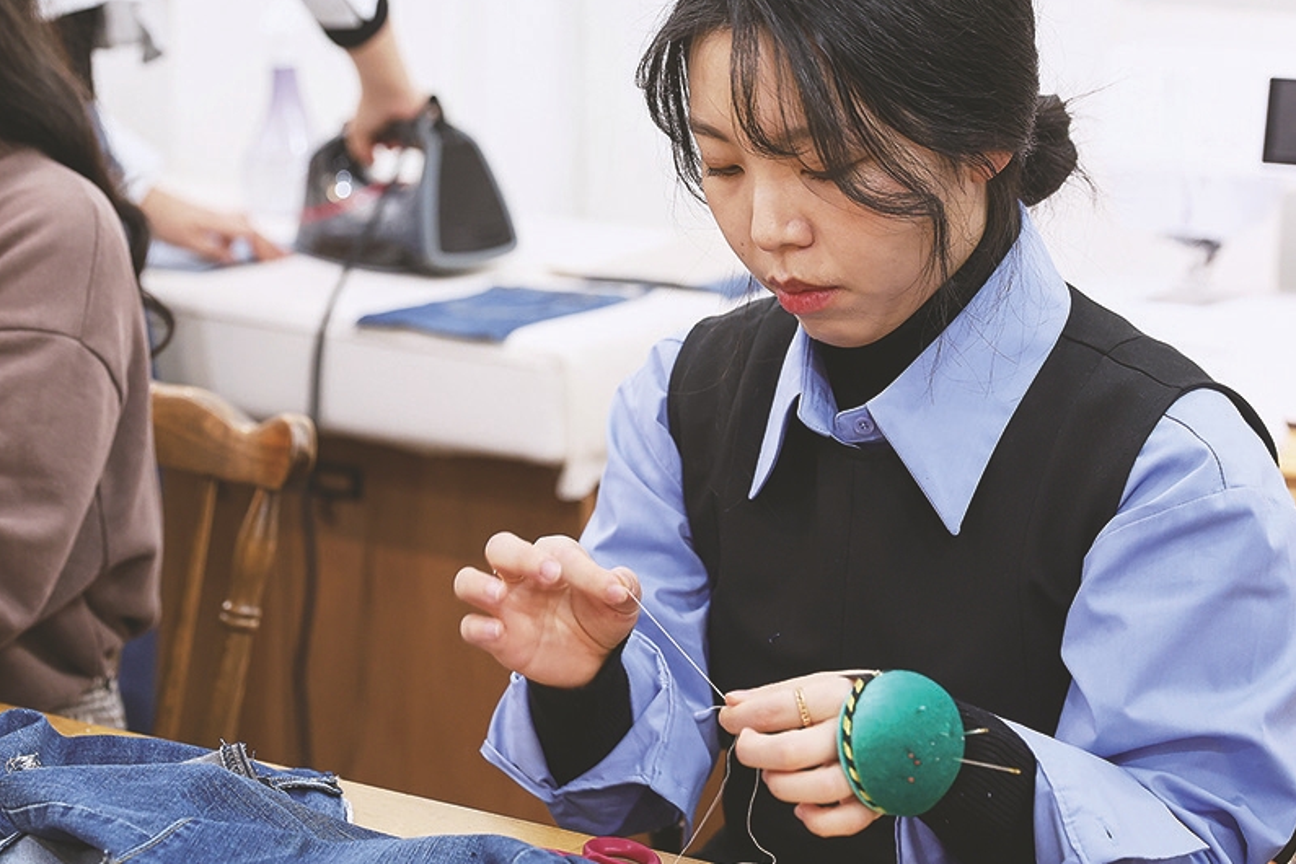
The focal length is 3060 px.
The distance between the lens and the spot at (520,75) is 10.8 ft.
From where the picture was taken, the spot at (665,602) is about 6.1 ft away.
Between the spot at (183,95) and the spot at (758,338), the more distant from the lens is the spot at (183,95).
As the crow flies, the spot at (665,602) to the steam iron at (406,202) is 3.0 ft.
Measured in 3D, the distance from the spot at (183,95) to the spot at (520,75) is 1.9 ft.
